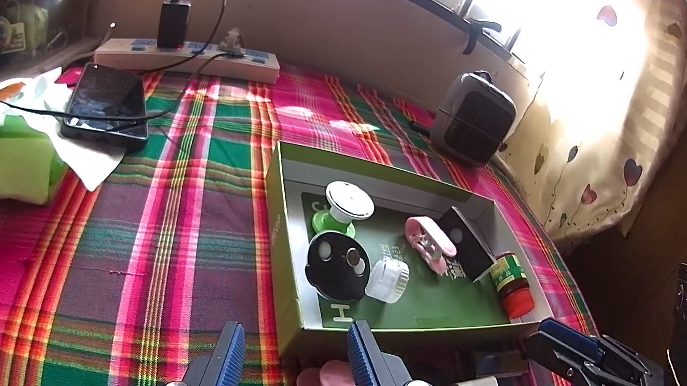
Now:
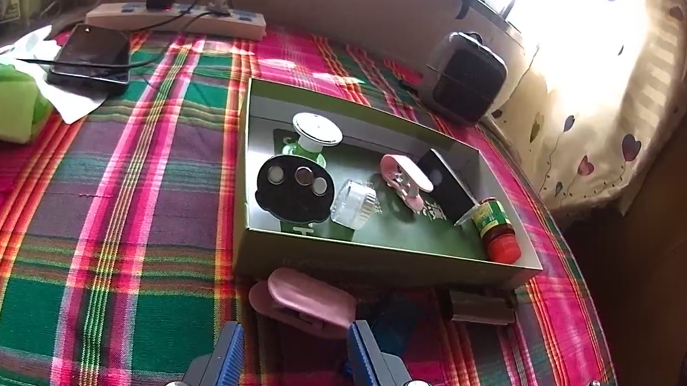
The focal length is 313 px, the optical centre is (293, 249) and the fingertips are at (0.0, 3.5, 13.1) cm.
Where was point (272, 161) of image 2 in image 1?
[319, 240]
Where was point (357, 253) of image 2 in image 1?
[397, 337]
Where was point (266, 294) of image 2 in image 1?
[315, 381]
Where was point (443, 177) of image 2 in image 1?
[463, 235]
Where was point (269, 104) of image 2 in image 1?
[297, 167]
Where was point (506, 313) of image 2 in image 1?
[520, 364]
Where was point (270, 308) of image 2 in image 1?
out of view
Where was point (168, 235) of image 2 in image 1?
[210, 319]
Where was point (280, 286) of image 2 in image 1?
[331, 379]
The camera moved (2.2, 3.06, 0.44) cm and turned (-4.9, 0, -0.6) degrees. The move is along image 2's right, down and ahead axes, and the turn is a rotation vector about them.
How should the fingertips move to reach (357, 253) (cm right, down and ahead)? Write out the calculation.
In image 1: (397, 337)
Lens distortion: too large to triangulate
Estimated depth ≈ 14.7 cm
Right of the camera = (x - centre x) × depth / focal length = (357 - 293) × 14.7 / 313 = 3.0 cm
Down from the camera = (y - centre y) × depth / focal length = (253 - 249) × 14.7 / 313 = 0.2 cm
Offset = (right, down, depth) - fingertips = (3.0, 0.2, 14.7) - (0.0, 3.5, 13.1) = (3.0, -3.3, 1.6) cm
Between the fingers? no
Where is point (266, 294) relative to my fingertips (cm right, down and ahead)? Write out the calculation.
In image 1: (315, 381)
Lens distortion: too large to triangulate
Estimated depth ≈ 14.2 cm
Right of the camera = (x - centre x) × depth / focal length = (266 - 293) × 14.2 / 313 = -1.2 cm
Down from the camera = (y - centre y) × depth / focal length = (294 - 249) × 14.2 / 313 = 2.0 cm
Offset = (right, down, depth) - fingertips = (-1.2, 2.0, 14.2) - (0.0, 3.5, 13.1) = (-1.2, -1.5, 1.1) cm
Between the fingers? maybe
